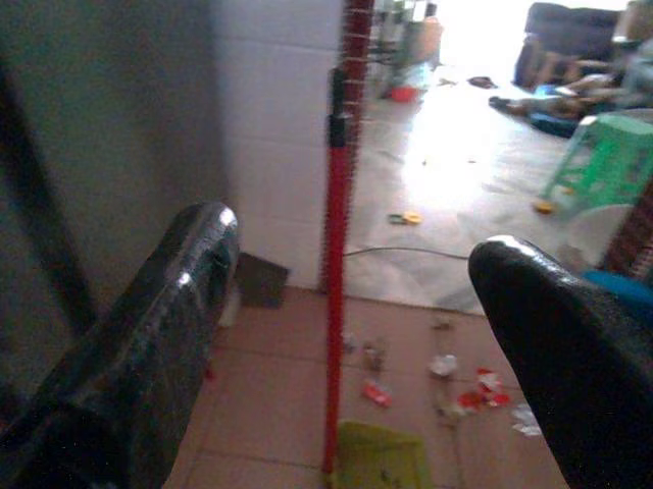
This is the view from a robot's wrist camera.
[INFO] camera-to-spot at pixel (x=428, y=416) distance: 38.8 inches
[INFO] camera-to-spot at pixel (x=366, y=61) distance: 37.9 inches
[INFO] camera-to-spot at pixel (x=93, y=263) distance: 21.9 inches
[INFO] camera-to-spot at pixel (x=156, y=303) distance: 2.5 inches
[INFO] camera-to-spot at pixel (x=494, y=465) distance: 35.5 inches
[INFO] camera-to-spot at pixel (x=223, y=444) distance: 35.1 inches
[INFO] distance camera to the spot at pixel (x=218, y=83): 39.6 inches
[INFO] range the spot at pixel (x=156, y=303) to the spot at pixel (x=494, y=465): 41.0 inches
